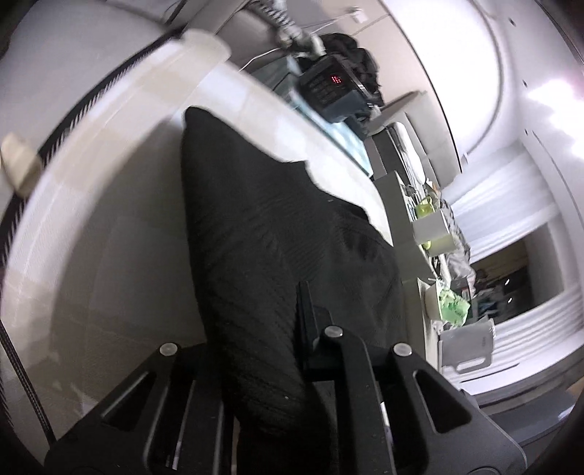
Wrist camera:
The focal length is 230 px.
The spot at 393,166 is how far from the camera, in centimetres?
232.4

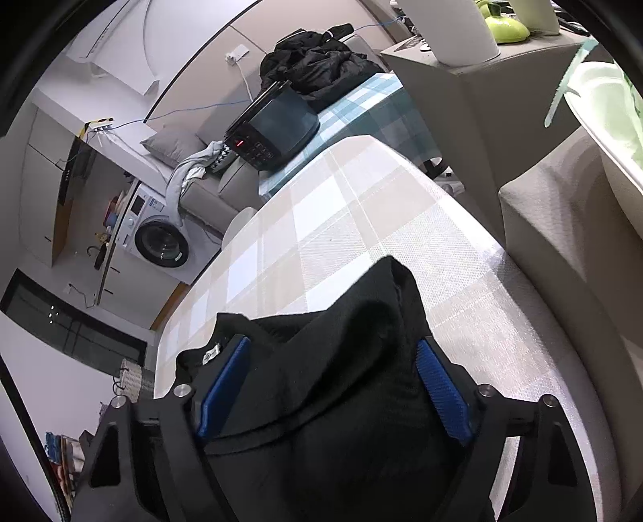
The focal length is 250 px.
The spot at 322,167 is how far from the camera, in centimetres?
36.5

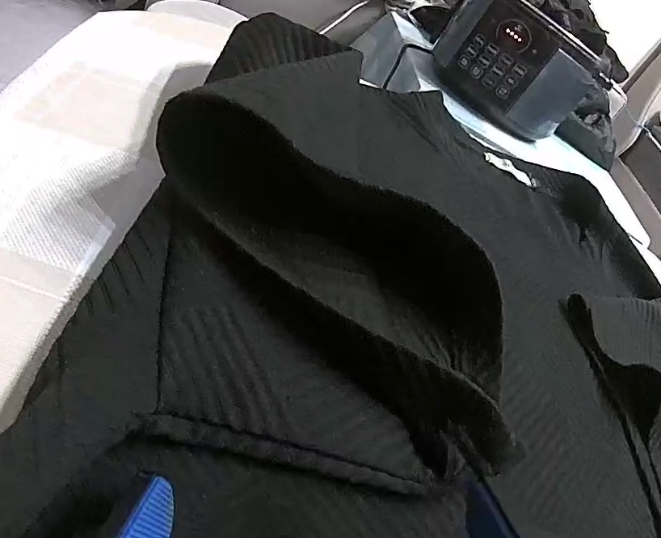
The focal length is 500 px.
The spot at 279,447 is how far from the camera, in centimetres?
15.8

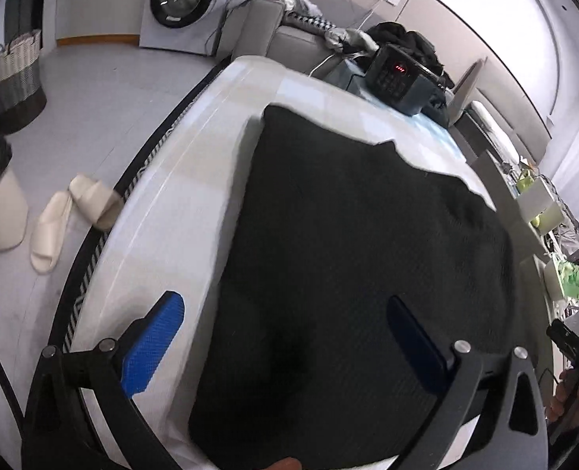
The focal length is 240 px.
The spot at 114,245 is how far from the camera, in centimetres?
15.5

